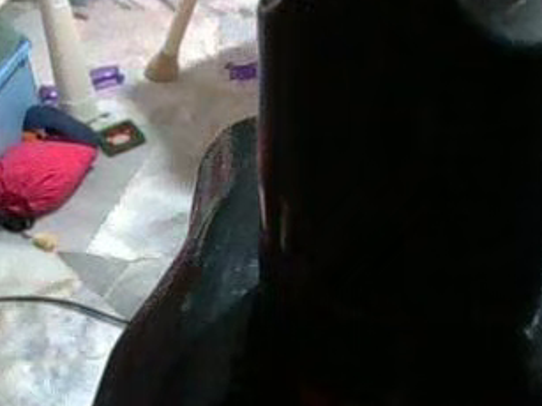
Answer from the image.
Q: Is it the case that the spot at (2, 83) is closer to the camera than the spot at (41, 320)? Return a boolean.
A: False
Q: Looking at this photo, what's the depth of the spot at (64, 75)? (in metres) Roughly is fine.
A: 1.2 m.
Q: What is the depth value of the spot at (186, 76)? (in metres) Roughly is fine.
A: 1.4 m.
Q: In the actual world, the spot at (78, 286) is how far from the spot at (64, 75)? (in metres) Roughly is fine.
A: 0.4 m.
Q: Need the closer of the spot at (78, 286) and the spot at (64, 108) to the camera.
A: The spot at (78, 286).
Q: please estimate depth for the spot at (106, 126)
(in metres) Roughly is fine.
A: 1.3 m.
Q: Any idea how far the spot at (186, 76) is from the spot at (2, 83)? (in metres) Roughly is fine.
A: 0.3 m.
